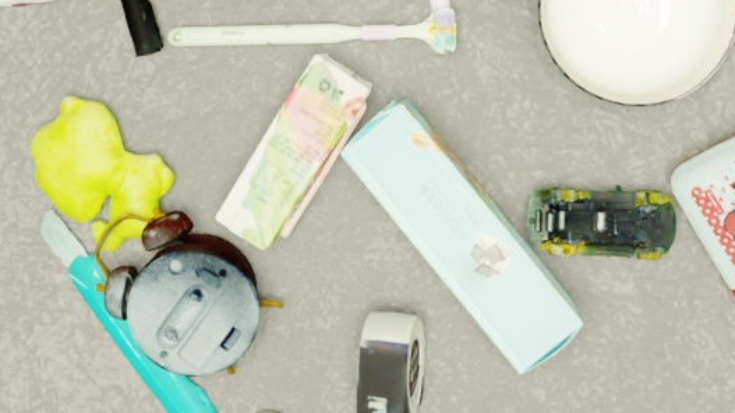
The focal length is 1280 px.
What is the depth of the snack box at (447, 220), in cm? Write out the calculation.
Edges: (369, 119), (560, 350)
Physical span across the view ≈ 18.4 cm
Span in the image = √((560 - 369)² + (350 - 119)²) = 300 px
Depth = focal length · physical span / span in the image = 1280 · 18.4 / 300 = 78.5 cm
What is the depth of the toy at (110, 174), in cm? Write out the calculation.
Edges: (41, 128), (145, 227)
Physical span across the view ≈ 9.4 cm
Span in the image = √((145 - 41)² + (227 - 128)²) = 144 px
Depth = focal length · physical span / span in the image = 1280 · 9.4 / 144 = 83.6 cm
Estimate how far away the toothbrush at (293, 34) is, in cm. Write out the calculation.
Edges: (170, 31), (457, 31)
Physical span across the view ≈ 18.4 cm
Span in the image = 457 - 170 = 287 px
Depth = focal length · physical span / span in the image = 1280 · 18.4 / 287 = 82.1 cm
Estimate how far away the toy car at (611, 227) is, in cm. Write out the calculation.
Edges: (526, 218), (676, 226)
Physical span across the view ≈ 9.4 cm
Span in the image = √((676 - 526)² + (226 - 218)²) = 150 px
Depth = focal length · physical span / span in the image = 1280 · 9.4 / 150 = 80.2 cm
